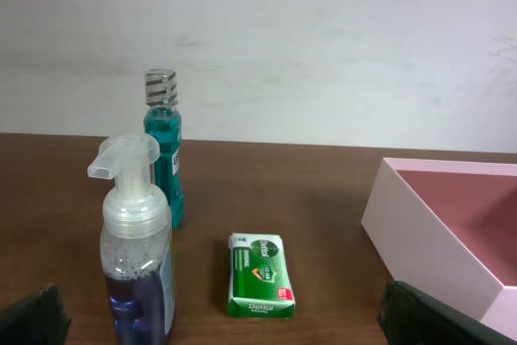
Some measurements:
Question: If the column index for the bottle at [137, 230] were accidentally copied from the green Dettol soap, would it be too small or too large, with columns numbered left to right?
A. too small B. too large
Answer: B

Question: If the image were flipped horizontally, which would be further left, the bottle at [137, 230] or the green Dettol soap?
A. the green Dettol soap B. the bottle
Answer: A

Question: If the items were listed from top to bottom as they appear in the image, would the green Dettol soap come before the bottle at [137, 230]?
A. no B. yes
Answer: A

